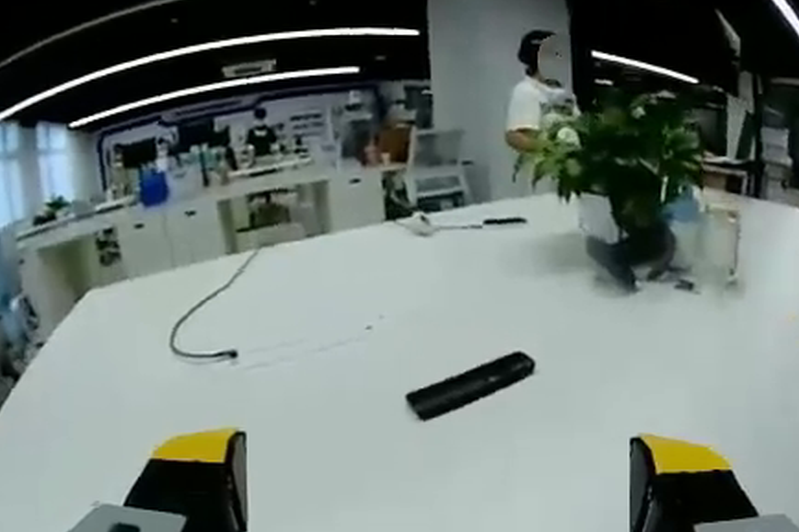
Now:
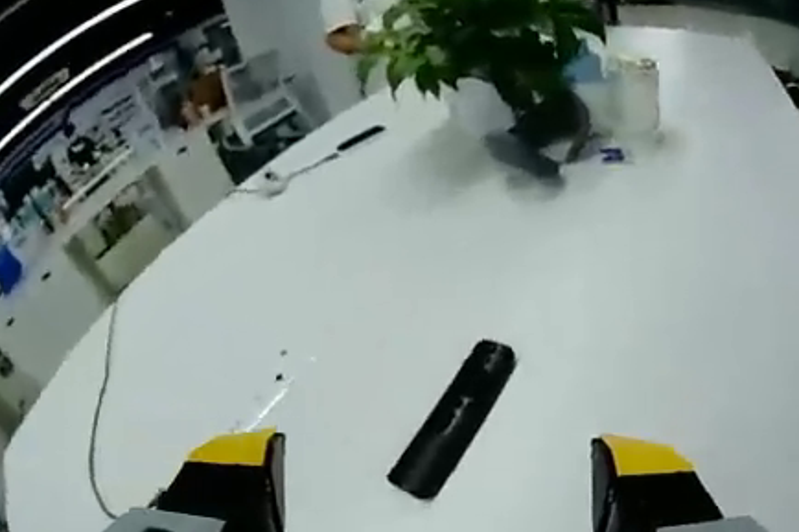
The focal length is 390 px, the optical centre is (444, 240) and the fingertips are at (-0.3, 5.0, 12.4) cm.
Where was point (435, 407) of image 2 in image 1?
[463, 373]
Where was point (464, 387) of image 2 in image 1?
[491, 372]
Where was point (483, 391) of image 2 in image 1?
[503, 378]
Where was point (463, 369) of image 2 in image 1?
[495, 361]
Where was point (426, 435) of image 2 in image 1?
[448, 385]
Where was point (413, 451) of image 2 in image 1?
[433, 390]
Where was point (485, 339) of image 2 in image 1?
[520, 352]
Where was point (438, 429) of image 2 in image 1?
[460, 385]
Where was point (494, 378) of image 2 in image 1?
[514, 374]
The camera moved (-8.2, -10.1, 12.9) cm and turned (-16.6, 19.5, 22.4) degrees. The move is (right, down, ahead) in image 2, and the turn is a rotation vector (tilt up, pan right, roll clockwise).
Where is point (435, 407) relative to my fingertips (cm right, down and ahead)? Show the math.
Same point in image 1: (463, 373)
Lens distortion: small
Without the rotation = (463, 373) rotated by (16.6, -19.5, -22.4) degrees = (359, 268)
Disparity in y = 268 - 407 = -139 px
Pixels from centre = 268 - 240 = 28 px
Depth = (focal length × move down - pixels from centre × move ahead) / disparity = (390 × (-10.1) - 28 × 12.9) / (-139) = (-3939 - 361.2) / (-139) = -4300.2 / (-139) = 30.9 cm
Right of the camera ≈ -0.7 cm
Down from the camera ≈ 14.1 cm
From the fingertips = (right, down, depth) - fingertips = (-0.7, 14.1, 30.9) - (-0.3, 5.0, 12.4) = (-0.4, 9.1, 18.5) cm
Between the fingers? no
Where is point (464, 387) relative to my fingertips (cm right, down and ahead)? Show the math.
Same point in image 1: (491, 372)
Lens distortion: small
Without the rotation = (491, 372) rotated by (16.6, -19.5, -22.4) degrees = (384, 255)
Disparity in y = 255 - 387 = -132 px
Pixels from centre = 255 - 240 = 15 px
Depth = (focal length × move down - pixels from centre × move ahead) / disparity = (390 × (-10.1) - 15 × 12.9) / (-132) = (-3939 - 193.5) / (-132) = -4132.5 / (-132) = 31.3 cm
Right of the camera ≈ 1.7 cm
Down from the camera ≈ 12.4 cm
From the fingertips = (right, down, depth) - fingertips = (1.7, 12.4, 31.3) - (-0.3, 5.0, 12.4) = (2.0, 7.4, 18.9) cm
Between the fingers? no
